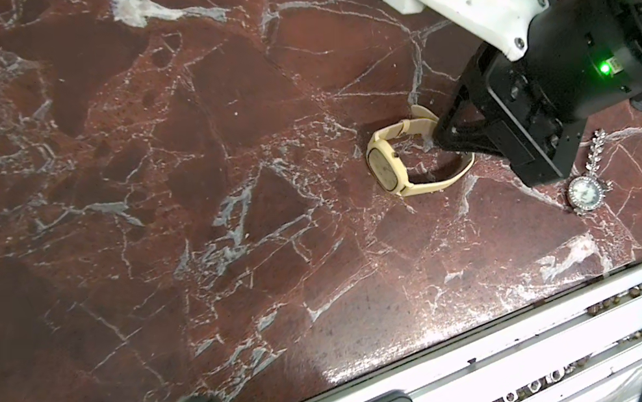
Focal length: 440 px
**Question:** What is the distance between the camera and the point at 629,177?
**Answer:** The distance between the lens and the point at 629,177 is 30.6 centimetres.

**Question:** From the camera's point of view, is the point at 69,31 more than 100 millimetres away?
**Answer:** yep

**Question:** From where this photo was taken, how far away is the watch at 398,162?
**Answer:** The camera sees the watch at 398,162 at a depth of 28.4 centimetres.

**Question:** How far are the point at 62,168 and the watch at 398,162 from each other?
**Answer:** The segment joining the point at 62,168 and the watch at 398,162 has a length of 19.6 centimetres.

